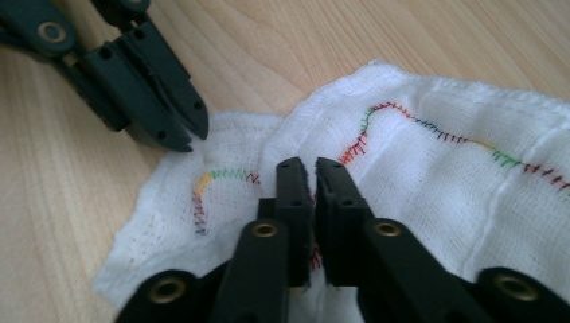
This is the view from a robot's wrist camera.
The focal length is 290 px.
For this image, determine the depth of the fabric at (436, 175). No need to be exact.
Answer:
Approximately 100 mm
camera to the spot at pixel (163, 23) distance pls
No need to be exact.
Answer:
Approximately 140 mm
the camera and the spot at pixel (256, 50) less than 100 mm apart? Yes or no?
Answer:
No
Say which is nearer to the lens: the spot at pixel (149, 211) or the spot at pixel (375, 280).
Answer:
The spot at pixel (375, 280)
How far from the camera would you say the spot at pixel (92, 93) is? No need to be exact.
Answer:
Approximately 86 mm
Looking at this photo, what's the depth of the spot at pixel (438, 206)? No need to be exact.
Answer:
Approximately 96 mm
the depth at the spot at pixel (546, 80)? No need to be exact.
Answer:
Approximately 199 mm
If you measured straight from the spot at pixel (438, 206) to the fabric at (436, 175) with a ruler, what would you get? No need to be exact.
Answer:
Approximately 11 mm
